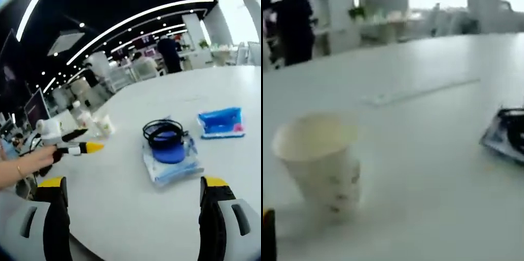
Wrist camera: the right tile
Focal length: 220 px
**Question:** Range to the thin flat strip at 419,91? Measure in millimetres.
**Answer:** 424 millimetres

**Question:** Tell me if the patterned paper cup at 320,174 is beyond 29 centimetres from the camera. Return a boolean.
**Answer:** False

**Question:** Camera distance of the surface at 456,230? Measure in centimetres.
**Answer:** 16.2 centimetres

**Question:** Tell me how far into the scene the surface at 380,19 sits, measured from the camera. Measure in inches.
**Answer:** 117.9 inches

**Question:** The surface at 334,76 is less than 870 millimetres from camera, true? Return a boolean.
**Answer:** True

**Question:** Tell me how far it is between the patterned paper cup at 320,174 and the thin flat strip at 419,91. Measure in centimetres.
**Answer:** 31.6 centimetres

